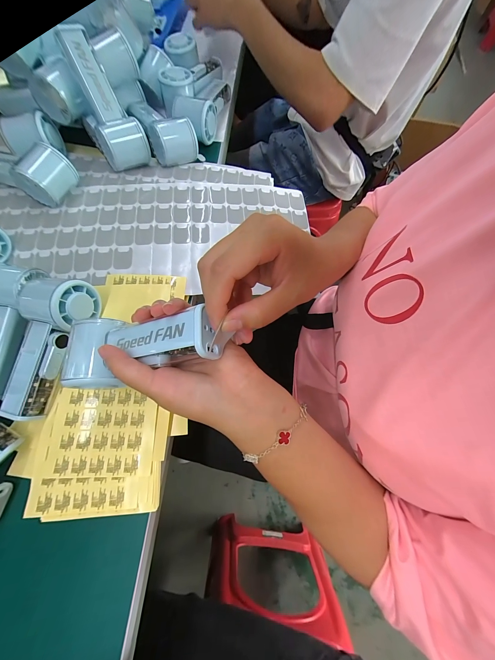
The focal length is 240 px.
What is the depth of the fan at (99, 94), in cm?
36.0
